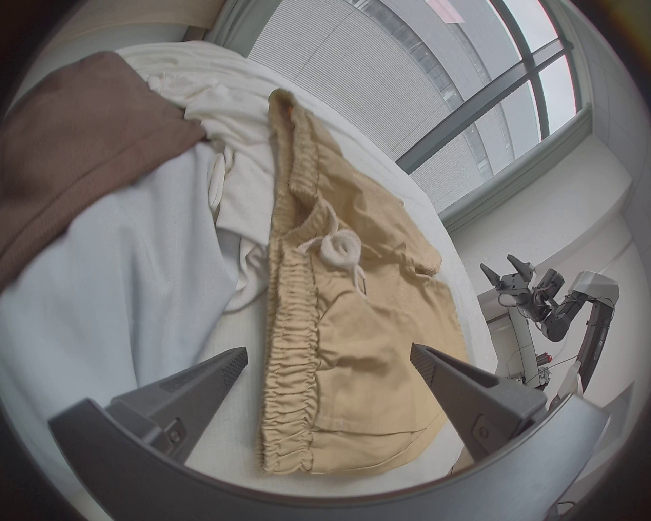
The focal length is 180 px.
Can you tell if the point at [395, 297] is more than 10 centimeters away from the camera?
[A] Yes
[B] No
A

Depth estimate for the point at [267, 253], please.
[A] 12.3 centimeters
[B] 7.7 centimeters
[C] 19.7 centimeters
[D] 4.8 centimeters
A

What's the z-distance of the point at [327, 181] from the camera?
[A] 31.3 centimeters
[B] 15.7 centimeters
B

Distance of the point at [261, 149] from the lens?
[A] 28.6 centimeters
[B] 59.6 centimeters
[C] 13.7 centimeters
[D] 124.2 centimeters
C

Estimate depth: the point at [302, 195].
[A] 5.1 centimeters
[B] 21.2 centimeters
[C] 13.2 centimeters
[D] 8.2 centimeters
C

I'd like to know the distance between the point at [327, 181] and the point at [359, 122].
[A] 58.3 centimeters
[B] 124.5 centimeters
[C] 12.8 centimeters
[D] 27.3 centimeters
B

